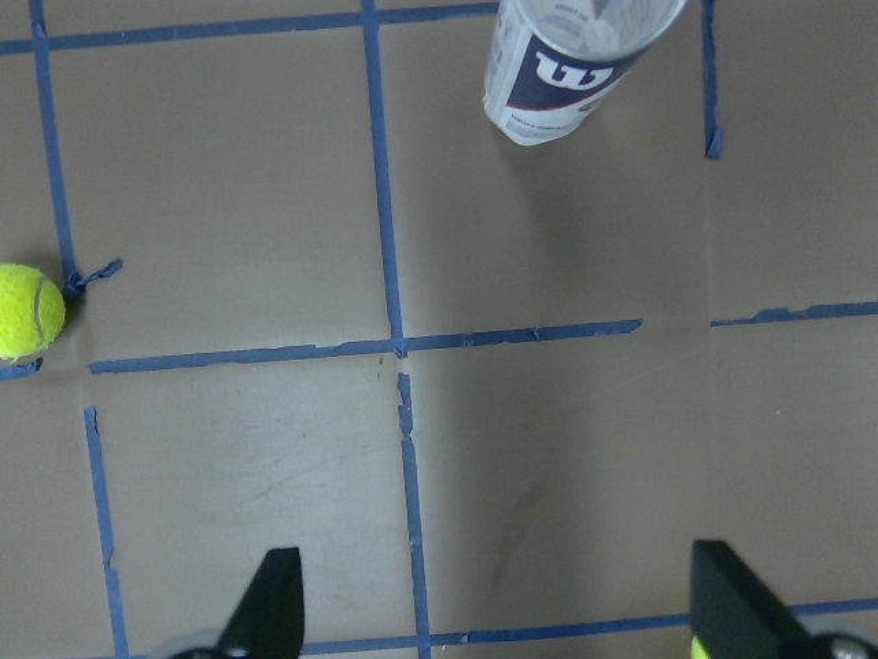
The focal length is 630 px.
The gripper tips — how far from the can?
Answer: About 212 millimetres.
